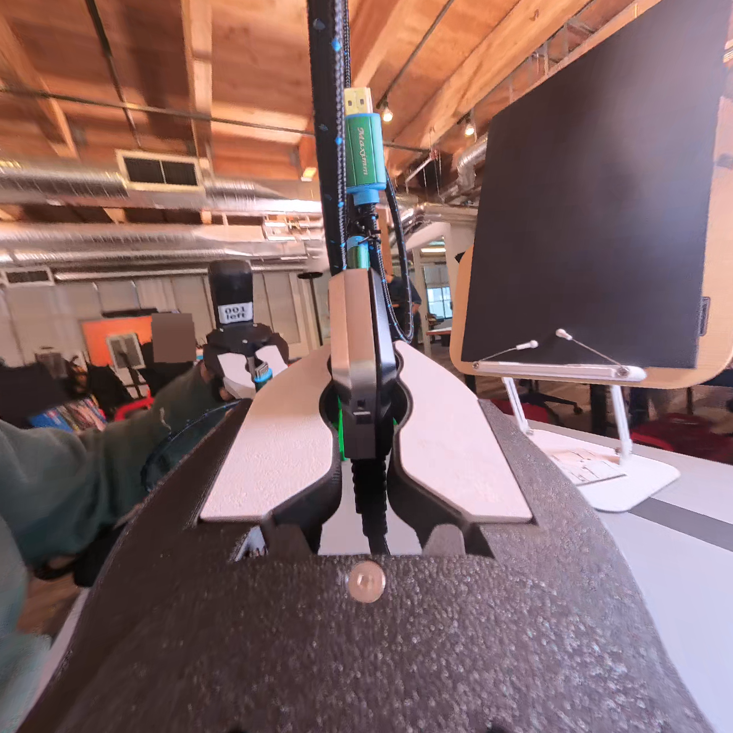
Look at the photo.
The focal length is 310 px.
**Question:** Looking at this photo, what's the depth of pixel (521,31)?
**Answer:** 255.7 cm

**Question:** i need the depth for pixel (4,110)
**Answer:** 278.6 cm

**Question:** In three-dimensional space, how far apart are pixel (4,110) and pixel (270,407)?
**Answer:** 482.3 cm

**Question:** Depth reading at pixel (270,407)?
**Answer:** 9.1 cm

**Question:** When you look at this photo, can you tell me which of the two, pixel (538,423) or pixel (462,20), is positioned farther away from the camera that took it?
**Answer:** pixel (462,20)

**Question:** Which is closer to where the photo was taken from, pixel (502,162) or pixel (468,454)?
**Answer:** pixel (468,454)

